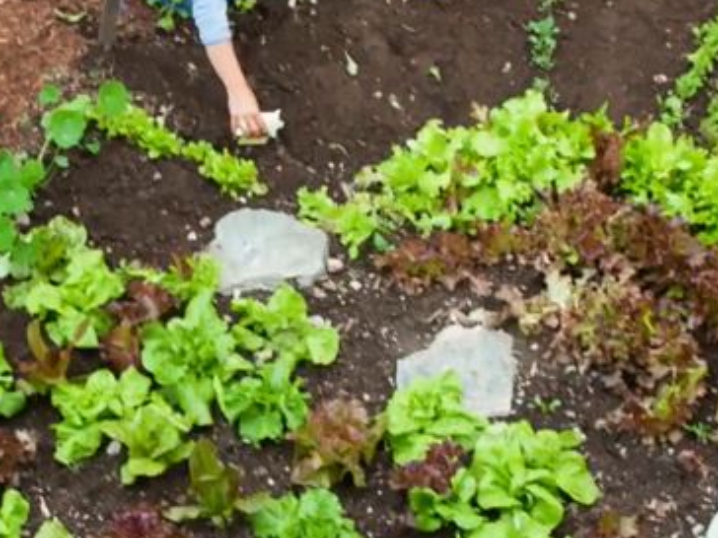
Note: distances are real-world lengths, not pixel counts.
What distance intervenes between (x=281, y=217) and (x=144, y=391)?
81cm

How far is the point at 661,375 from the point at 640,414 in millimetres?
143

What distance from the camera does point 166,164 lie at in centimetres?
573

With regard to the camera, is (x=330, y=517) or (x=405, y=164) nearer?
(x=330, y=517)

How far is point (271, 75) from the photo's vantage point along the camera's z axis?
19.8ft

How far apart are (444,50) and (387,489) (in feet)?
5.90

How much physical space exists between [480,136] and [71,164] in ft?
4.21

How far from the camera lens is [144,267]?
549 centimetres

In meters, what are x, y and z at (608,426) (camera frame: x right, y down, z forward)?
(0.70, 0.44, 5.12)

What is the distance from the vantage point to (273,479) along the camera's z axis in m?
5.03

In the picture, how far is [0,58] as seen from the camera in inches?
238

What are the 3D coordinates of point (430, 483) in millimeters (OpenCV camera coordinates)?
(192, 570, 4840)

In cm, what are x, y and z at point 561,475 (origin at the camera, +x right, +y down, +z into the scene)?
(54, 55, 486)

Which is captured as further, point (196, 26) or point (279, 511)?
point (196, 26)

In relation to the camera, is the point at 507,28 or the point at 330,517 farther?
the point at 507,28

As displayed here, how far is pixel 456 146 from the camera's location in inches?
224

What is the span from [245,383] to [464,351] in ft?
2.16

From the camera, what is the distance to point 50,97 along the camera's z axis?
578cm

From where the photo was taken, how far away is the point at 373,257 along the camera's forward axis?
18.2ft

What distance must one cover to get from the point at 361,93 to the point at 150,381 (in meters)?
1.37

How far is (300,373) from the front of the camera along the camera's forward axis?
17.3 feet
